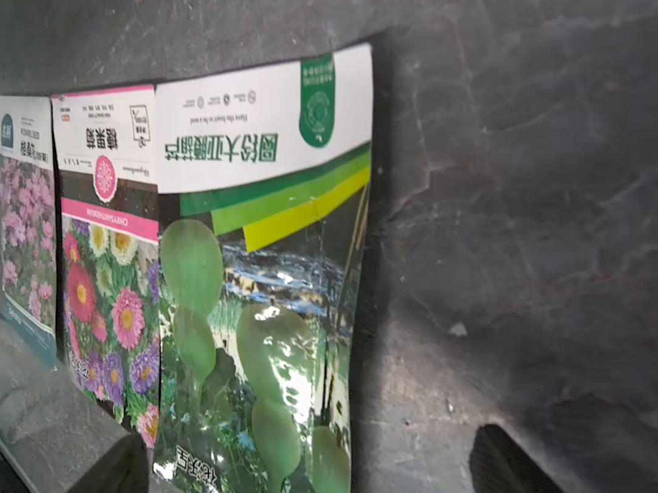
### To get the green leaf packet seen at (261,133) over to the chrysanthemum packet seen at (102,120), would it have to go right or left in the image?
left

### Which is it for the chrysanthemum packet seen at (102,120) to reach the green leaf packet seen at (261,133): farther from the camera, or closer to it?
closer

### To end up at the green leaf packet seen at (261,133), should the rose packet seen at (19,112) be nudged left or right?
right

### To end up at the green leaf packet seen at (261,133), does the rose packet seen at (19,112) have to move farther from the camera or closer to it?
closer

